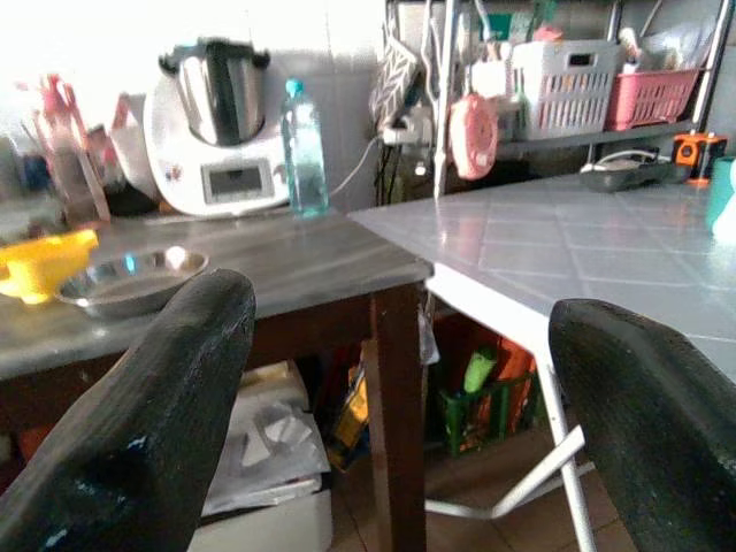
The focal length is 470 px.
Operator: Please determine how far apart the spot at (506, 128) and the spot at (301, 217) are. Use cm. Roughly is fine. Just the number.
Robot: 49
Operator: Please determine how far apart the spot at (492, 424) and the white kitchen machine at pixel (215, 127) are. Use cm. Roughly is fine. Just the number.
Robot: 94
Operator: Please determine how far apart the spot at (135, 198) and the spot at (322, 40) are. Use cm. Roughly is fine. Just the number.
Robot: 60
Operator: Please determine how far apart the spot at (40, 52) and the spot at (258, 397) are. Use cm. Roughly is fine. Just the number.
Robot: 85
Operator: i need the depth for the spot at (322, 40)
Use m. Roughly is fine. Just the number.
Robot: 1.16
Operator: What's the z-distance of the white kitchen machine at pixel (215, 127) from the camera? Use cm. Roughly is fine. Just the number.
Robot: 88
